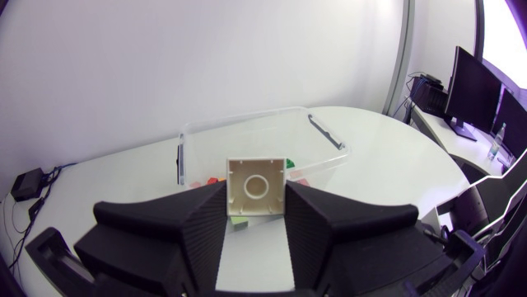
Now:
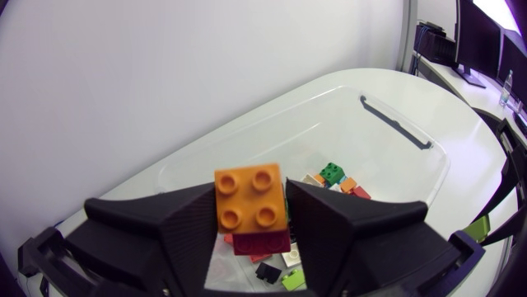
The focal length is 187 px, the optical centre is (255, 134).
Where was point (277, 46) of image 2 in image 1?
[278, 78]
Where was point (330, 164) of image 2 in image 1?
[287, 160]
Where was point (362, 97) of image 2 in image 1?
[309, 115]
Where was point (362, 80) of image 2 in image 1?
[344, 117]
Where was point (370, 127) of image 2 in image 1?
[312, 135]
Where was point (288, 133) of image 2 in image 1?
[258, 126]
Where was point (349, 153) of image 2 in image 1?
[302, 154]
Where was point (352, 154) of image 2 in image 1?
[303, 156]
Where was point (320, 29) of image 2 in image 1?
[317, 70]
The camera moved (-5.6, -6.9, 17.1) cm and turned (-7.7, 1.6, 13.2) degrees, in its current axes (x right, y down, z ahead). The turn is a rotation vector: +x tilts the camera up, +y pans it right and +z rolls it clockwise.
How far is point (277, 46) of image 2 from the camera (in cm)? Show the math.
Same point in image 1: (278, 78)
Lens distortion: too large to triangulate
Depth by eye ≈ 49.5 cm
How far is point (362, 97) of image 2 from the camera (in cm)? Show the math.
Same point in image 1: (309, 115)
Lens distortion: too large to triangulate
Depth by eye ≈ 22.6 cm
